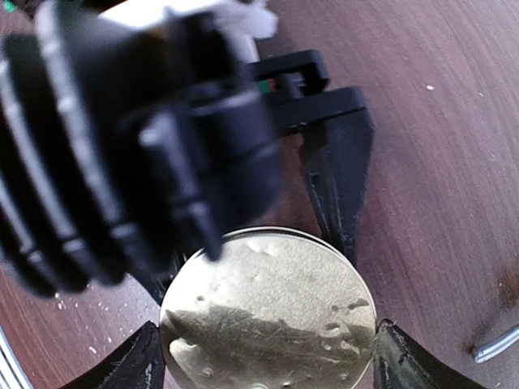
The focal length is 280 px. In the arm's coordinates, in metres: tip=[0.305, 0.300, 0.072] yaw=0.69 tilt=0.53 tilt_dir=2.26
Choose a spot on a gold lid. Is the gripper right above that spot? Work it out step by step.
Gold lid: at (278, 315)
Going straight down, the gripper lands at: (268, 339)
Error right in the image ~ 0.003 m
Error up in the image ~ 0.012 m
Image right, in the arm's axes = (cos(yaw), sin(yaw)) = (cos(0.69), sin(0.69)) = (0.771, 0.637)
Image up, in the arm's axes = (-sin(yaw), cos(yaw)) = (-0.637, 0.771)
Move = error right * image right + error up * image up = 0.003 * (0.771, 0.637) + 0.012 * (-0.637, 0.771) = (-0.005, 0.011) m
Target = tip + move = (0.305, 0.300) + (-0.005, 0.011) = (0.300, 0.311) m
Distance to move = sqrt((-0.005)**2 + 0.011**2) = 0.012 m
Lined up (within 0.02 m)? 0.012 < 0.02, so yes
